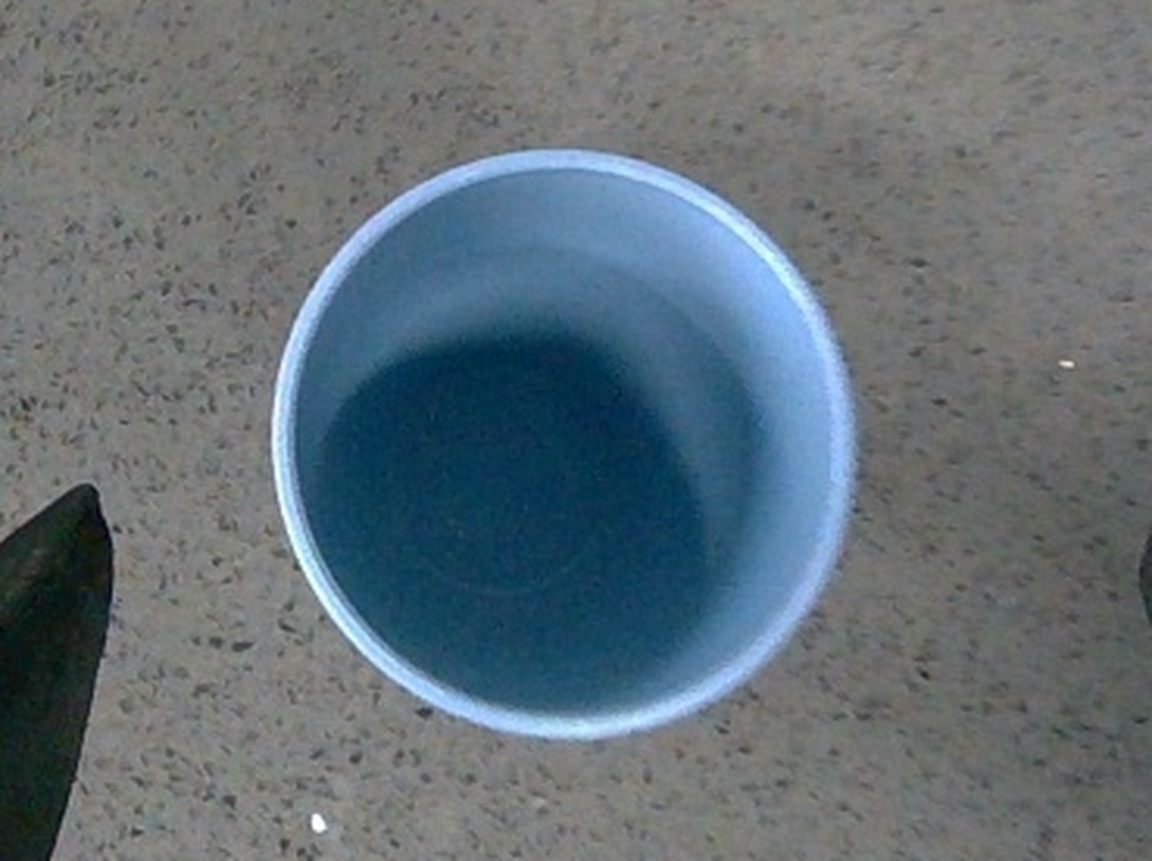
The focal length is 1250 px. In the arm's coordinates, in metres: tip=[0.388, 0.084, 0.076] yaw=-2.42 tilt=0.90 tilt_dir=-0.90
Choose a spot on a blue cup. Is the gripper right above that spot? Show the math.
Blue cup: pixel (563, 413)
Going straight down, the gripper lands at: (476, 671)
Offset right in the image ≈ 0.017 m
Offset up in the image ≈ 0.053 m
Image right, in the arm's axes = (cos(yaw), sin(yaw)) = (cos(-2.42), sin(-2.42)) = (-0.751, -0.661)
Image up, in the arm's axes = (-sin(yaw), cos(yaw)) = (0.661, -0.751)
Move = offset right · image right + offset up · image up = 0.017 · (-0.751, -0.661) + 0.053 · (0.661, -0.751) = (0.022, -0.051) m
Target = tip + move = (0.388, 0.084) + (0.022, -0.051) = (0.410, 0.033) m
Distance to move = √(0.022² + (-0.051)²) = 0.056 m
Lined up (within 0.02 m)? 0.056 ≥ 0.02, so no
